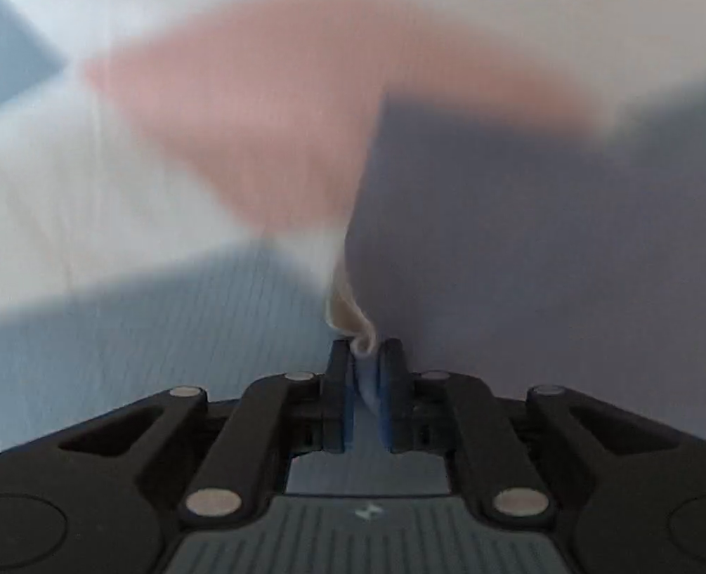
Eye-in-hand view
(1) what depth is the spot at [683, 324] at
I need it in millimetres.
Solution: 139
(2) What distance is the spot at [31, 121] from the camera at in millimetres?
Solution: 196
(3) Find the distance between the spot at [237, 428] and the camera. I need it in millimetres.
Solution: 84
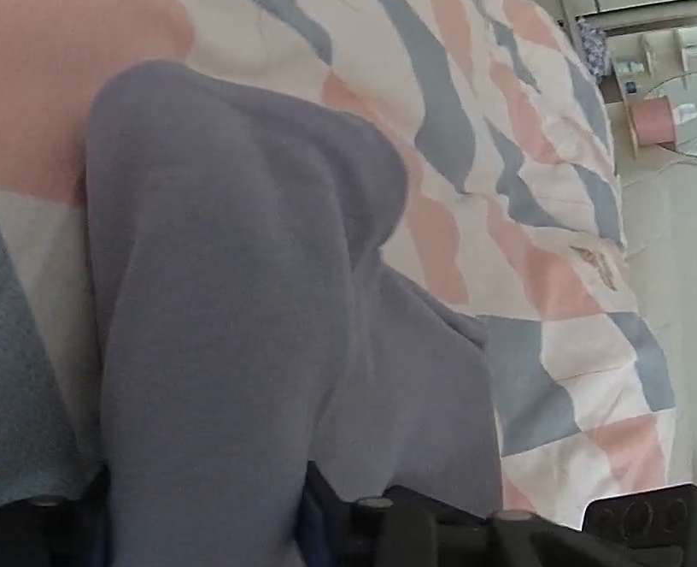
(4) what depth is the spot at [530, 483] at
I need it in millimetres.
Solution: 536
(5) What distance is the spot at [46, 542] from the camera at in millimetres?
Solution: 83
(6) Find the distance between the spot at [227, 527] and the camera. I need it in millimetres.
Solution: 111
